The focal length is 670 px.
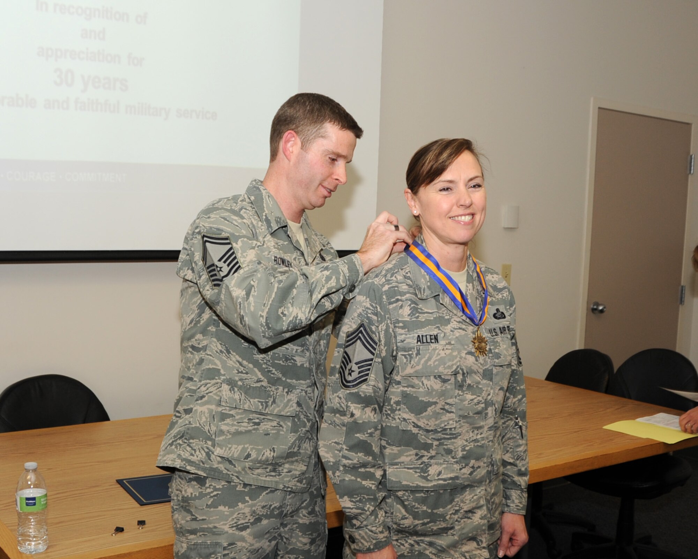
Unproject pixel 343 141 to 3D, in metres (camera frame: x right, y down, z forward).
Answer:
(-0.02, -0.37, 1.79)

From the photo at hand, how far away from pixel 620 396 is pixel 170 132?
2570 mm

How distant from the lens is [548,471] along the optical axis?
222 centimetres

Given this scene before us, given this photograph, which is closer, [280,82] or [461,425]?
[461,425]

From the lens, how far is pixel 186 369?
1.64m

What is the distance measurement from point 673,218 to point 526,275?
155 centimetres

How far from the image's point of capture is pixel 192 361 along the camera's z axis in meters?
1.63

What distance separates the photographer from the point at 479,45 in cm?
387

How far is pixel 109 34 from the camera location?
2.70 meters

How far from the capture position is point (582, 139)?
4.45 meters

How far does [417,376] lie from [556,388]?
2091mm

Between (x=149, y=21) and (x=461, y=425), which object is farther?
(x=149, y=21)

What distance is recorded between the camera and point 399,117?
143 inches

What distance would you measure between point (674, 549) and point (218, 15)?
3.36 metres

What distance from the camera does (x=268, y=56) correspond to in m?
3.09

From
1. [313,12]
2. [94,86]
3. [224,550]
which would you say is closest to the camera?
[224,550]

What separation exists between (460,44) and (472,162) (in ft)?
7.91

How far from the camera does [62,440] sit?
7.89 feet

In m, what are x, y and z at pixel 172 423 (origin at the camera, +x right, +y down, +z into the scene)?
(-0.42, 0.35, 1.60)

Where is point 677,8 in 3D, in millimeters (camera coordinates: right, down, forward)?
(2399, -1978, 4879)

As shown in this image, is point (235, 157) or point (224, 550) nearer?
point (224, 550)

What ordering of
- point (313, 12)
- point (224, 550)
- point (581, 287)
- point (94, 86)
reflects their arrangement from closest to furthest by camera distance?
point (224, 550), point (94, 86), point (313, 12), point (581, 287)

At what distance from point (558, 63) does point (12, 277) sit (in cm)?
340
